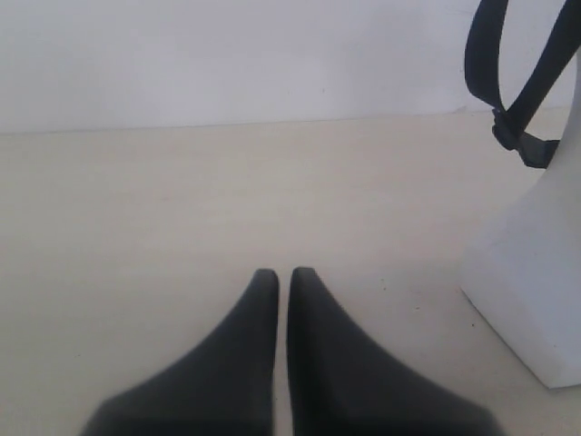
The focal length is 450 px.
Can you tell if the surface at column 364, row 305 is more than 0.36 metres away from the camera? nope
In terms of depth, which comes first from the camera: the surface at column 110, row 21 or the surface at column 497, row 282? the surface at column 497, row 282
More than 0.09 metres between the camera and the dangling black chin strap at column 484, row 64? yep
